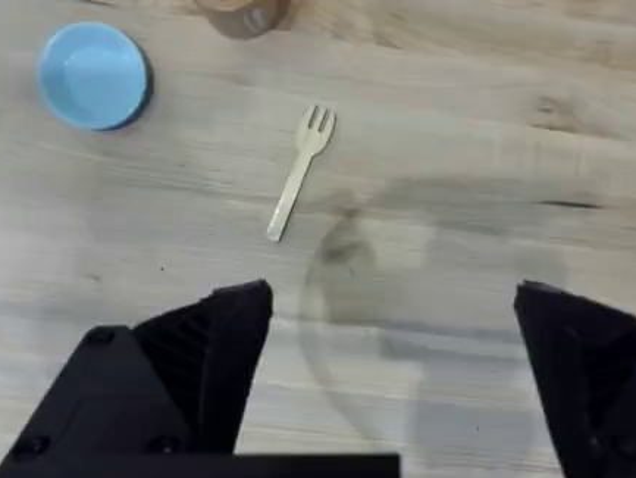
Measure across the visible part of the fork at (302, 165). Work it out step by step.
Real size ≈ 11.1 cm
Edges: (278, 239), (322, 107)
Size in pixels = √((322 − 278)² + (239 − 107)²) = 139 px
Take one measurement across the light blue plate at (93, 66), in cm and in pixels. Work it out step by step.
Real size ≈ 8.0 cm
Edges: (38, 75), (147, 75)
Size in pixels = 147 − 38 = 109 px
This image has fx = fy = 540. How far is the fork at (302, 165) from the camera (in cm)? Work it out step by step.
Distance from the camera = focal length × real size ÷ size in pixels = 540 × 11.1 ÷ 139 = 43.1 cm
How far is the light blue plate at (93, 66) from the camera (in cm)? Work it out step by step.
Distance from the camera = focal length × real size ÷ size in pixels = 540 × 8.0 ÷ 109 = 39.6 cm
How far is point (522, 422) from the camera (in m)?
0.46
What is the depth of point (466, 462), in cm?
45.9
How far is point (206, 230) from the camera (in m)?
0.43
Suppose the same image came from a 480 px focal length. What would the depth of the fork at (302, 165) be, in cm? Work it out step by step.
Distance from the camera = focal length × real size ÷ size in pixels = 480 × 11.1 ÷ 139 = 38.3 cm
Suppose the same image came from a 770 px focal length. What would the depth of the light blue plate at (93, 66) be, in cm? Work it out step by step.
Distance from the camera = focal length × real size ÷ size in pixels = 770 × 8.0 ÷ 109 = 56.5 cm
